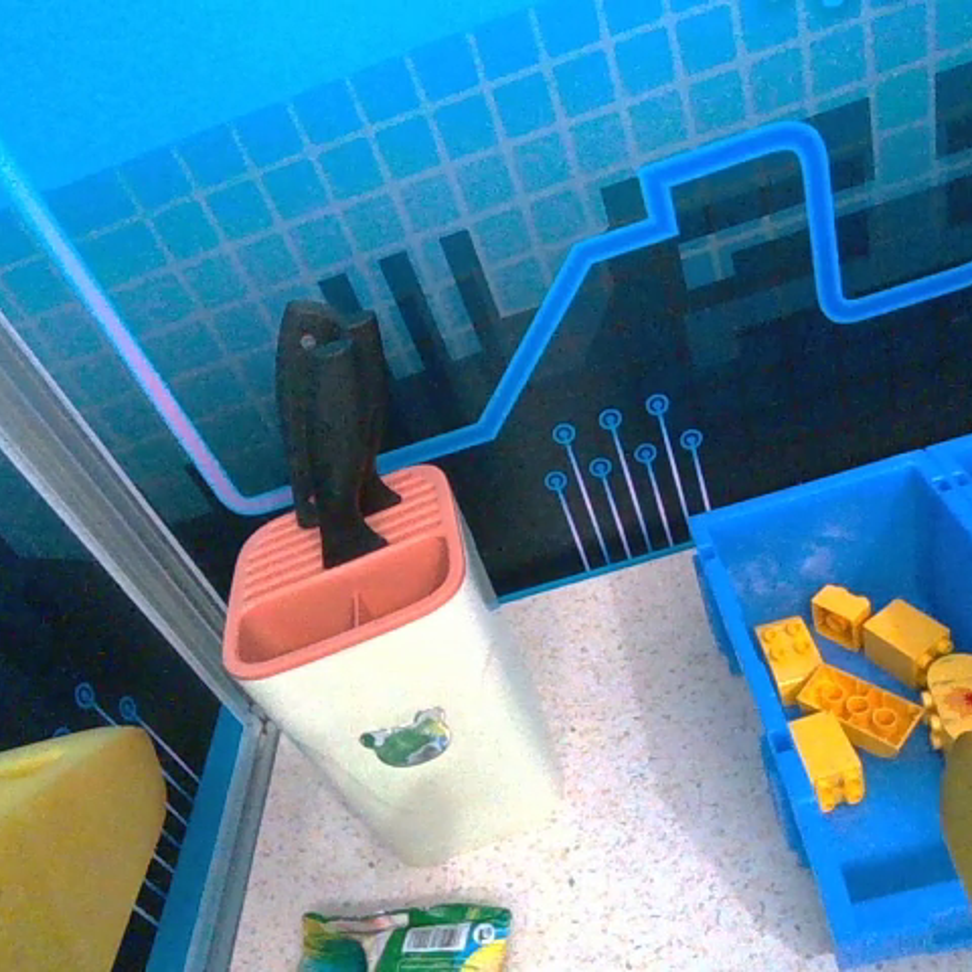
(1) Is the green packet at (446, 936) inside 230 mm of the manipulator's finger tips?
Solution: nope
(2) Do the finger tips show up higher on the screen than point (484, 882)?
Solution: yep
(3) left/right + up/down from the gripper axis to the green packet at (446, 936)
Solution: left by 54 mm; down by 345 mm
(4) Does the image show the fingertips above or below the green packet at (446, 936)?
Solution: above
